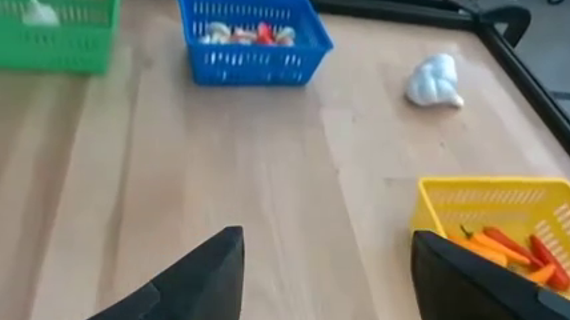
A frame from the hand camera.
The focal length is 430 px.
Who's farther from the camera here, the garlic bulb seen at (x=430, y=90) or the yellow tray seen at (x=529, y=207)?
The more distant is the garlic bulb.
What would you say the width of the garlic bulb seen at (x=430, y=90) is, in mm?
Close to 53 millimeters.
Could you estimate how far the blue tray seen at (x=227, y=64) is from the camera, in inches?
Depth: 17.2 inches.
